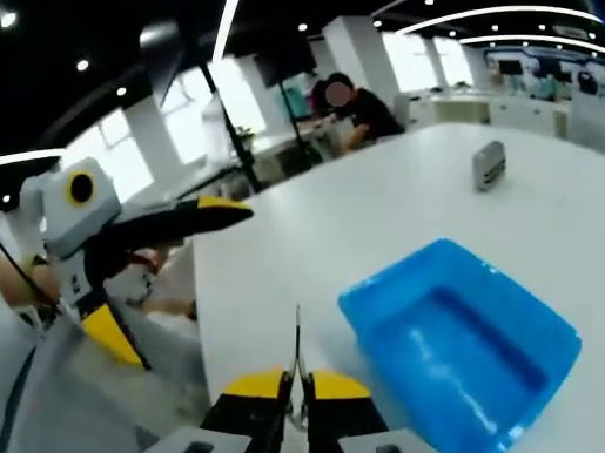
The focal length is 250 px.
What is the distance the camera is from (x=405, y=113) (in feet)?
6.41

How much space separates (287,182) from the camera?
30.60 inches

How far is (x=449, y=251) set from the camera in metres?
0.20

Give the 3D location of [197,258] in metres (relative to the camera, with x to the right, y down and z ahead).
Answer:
(-0.221, 0.066, 0.491)

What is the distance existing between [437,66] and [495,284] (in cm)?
598.5

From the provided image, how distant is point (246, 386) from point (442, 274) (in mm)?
214

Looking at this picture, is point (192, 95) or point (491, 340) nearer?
point (491, 340)

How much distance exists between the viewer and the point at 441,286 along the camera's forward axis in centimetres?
22.0

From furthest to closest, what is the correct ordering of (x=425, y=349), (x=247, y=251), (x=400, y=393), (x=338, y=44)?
(x=338, y=44) > (x=247, y=251) > (x=425, y=349) > (x=400, y=393)

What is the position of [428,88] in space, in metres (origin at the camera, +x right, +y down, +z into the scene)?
(2.618, -2.941, 4.154)

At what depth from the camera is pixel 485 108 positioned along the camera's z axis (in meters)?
2.19

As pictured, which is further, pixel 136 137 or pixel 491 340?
pixel 136 137

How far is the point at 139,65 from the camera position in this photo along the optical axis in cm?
244.8

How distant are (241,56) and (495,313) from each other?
447.6 cm

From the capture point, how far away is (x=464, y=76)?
420.2 centimetres

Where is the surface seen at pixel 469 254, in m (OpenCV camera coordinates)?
(0.146, 0.021, 0.182)

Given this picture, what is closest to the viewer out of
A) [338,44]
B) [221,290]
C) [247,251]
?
[221,290]

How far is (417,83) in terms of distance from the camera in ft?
13.32

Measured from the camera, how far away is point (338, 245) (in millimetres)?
367

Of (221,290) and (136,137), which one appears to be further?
(136,137)

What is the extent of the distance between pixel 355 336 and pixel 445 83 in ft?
19.94

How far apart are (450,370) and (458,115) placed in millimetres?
3289

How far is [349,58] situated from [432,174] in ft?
11.99
